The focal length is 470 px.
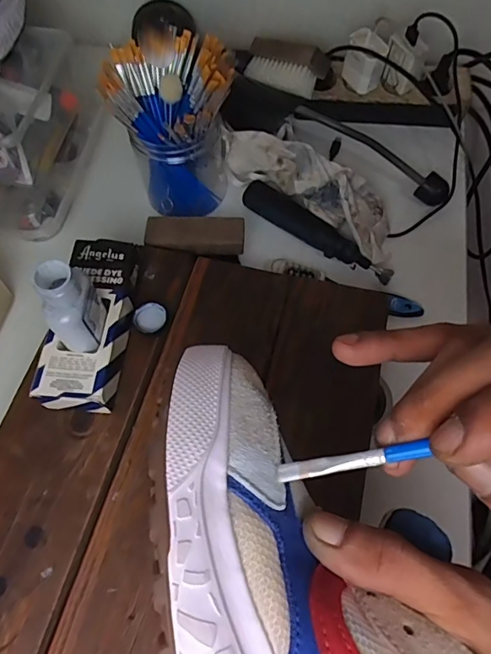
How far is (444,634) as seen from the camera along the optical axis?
0.543 ft

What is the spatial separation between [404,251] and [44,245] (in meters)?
0.396

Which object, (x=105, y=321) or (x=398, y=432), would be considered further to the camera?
(x=105, y=321)

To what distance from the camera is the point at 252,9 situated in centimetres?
61.1

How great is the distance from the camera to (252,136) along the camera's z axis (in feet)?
1.611

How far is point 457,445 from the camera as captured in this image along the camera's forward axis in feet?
0.455

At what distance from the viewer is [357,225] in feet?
1.578

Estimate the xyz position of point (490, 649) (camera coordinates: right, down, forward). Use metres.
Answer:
(0.083, 0.110, 0.162)

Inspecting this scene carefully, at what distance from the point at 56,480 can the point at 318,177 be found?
358mm

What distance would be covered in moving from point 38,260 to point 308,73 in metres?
0.352

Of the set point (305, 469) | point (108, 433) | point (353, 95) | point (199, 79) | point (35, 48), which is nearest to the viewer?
point (305, 469)

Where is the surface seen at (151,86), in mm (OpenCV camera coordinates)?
(-88, -224, 442)

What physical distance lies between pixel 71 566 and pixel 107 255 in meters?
0.238

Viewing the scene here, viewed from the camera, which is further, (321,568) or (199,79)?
(199,79)

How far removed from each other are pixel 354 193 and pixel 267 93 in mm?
170

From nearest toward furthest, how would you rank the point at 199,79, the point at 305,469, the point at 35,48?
the point at 305,469
the point at 199,79
the point at 35,48

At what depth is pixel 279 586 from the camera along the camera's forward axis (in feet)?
0.516

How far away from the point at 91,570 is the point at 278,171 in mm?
405

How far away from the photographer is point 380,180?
541 mm

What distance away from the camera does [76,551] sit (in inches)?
13.14

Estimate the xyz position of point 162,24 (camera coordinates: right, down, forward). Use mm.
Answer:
(-100, -362, 568)

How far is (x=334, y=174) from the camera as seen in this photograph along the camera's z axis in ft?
1.548

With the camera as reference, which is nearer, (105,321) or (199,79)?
(105,321)
